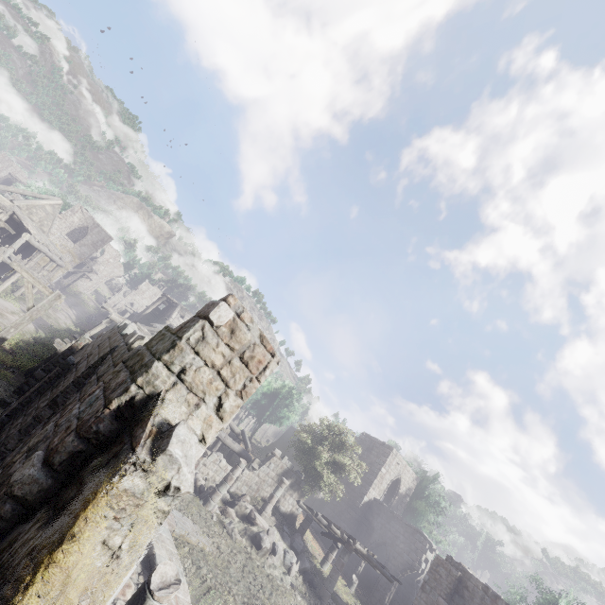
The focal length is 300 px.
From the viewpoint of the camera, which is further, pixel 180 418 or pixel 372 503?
pixel 372 503

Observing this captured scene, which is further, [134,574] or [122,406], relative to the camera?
[134,574]

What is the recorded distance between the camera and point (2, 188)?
25.2 m

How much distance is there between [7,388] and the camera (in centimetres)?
1341

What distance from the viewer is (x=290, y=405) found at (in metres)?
32.8

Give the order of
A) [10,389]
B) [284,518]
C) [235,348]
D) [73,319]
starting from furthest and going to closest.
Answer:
[73,319]
[284,518]
[10,389]
[235,348]

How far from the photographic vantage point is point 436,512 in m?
32.6

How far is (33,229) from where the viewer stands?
23.9 m

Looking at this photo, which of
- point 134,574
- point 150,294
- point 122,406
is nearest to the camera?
point 122,406

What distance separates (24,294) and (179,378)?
41519mm

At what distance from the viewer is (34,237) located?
2495 centimetres

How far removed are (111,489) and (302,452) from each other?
25202mm

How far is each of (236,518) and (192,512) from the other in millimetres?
3239

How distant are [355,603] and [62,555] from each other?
2687cm

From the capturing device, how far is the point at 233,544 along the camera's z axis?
14539mm

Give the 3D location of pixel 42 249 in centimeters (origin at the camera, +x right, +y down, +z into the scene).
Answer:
(-2286, -469, 2655)

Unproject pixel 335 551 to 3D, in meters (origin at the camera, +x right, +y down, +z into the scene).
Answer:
(2.24, 17.07, 20.73)

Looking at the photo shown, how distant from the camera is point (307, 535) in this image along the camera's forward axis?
23109 millimetres

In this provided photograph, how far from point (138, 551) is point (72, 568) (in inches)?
23.0

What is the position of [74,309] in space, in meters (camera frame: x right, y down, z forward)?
(-34.41, 1.07, 45.59)

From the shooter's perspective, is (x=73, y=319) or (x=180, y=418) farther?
(x=73, y=319)

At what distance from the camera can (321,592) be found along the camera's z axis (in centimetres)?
1598

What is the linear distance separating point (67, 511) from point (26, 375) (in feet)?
59.7
